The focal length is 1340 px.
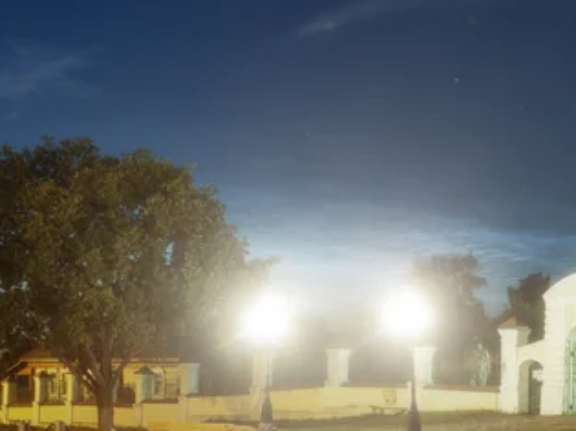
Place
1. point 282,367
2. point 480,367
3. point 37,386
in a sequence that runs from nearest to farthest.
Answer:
point 37,386 → point 480,367 → point 282,367

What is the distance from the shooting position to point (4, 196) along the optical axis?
123 ft

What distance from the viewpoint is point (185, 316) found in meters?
37.0

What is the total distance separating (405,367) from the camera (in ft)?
204

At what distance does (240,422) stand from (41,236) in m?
6.98

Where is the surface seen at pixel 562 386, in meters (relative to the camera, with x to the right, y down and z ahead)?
(6.80, 4.26, 32.90)

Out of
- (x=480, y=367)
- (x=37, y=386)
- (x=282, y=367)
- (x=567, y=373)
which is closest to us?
(x=567, y=373)

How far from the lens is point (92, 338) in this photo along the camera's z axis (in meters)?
35.5

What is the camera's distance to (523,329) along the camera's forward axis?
34256mm

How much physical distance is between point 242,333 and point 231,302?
1632mm

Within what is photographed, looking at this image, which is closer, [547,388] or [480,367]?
[547,388]

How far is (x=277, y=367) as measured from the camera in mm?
59887

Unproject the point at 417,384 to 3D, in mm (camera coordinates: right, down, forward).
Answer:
(3501, 4576, 36118)

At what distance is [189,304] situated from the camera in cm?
3664

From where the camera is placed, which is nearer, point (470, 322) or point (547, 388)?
point (547, 388)

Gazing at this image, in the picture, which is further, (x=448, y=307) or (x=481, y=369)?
(x=448, y=307)

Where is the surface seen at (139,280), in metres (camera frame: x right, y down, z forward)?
(-3.89, 1.72, 36.04)

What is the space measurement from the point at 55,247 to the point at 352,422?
8.69 m

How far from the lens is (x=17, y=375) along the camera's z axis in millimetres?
52452

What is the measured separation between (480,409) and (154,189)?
1065 cm

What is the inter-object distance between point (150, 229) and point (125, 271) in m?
1.64

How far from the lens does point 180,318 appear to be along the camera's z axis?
122 ft

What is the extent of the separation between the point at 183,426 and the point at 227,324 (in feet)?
17.6
